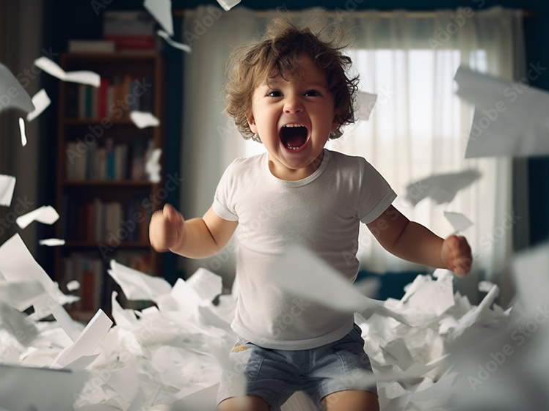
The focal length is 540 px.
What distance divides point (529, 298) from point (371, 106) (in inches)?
17.1

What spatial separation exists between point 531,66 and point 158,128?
2272 mm

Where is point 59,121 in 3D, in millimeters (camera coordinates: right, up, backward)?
(-1145, 447, -2966)

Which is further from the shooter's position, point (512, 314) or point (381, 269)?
point (381, 269)

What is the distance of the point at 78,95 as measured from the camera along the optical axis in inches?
120

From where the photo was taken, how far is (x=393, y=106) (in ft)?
10.3

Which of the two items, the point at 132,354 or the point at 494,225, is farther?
the point at 494,225

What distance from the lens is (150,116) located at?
2928 millimetres

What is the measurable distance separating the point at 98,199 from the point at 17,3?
3.54 ft

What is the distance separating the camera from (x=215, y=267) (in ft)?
10.3

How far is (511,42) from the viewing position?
124 inches

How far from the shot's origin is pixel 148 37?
311 centimetres

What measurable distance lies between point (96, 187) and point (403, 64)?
191 centimetres

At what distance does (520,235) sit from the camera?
3197 mm

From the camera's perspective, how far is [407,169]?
313cm

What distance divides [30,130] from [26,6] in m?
0.66

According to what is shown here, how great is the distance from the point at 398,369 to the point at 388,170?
2403mm

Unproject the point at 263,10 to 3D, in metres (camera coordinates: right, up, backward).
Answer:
(-0.06, 1.18, -3.29)

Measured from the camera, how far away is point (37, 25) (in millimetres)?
2994

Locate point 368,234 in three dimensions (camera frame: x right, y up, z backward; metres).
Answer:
(0.52, -0.16, -2.99)
